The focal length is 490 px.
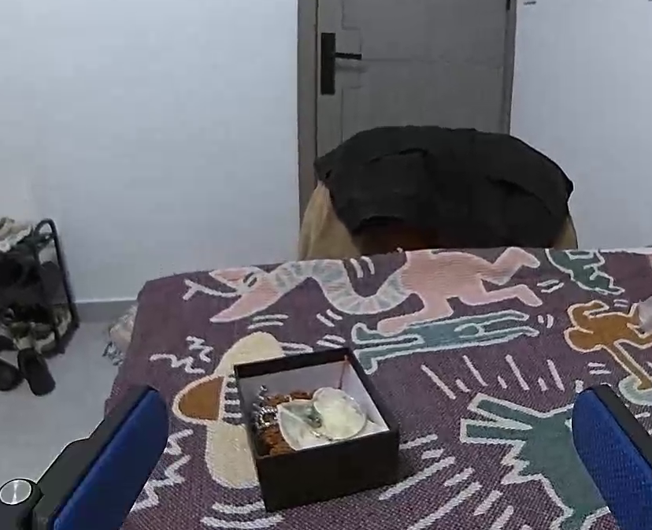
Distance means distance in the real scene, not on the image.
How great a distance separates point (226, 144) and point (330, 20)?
0.60m

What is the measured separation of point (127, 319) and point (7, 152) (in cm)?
151.9

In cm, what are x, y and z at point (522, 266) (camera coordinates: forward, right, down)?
(66.0, 28.2, 0.4)

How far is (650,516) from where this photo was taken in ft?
0.22

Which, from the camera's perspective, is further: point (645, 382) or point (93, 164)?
point (93, 164)

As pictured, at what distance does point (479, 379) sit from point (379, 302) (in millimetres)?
188

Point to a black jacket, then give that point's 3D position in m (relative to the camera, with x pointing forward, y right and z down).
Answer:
(442,179), at (0.862, 0.212, -0.157)

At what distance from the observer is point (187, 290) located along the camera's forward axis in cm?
62.2

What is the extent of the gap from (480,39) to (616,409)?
6.458ft

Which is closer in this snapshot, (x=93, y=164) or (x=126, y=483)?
(x=126, y=483)

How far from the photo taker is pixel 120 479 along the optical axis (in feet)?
0.30

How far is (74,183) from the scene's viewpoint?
171.1 centimetres

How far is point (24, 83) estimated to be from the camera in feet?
4.97

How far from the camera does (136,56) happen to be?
157.0 cm

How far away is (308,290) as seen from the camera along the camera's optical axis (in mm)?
636

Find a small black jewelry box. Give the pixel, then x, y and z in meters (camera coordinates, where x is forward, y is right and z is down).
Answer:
[316, 426], at (0.364, -0.009, 0.126)

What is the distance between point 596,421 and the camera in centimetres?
9.9

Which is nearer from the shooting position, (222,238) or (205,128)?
(205,128)

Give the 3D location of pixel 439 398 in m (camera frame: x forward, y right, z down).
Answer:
(0.441, 0.107, 0.128)
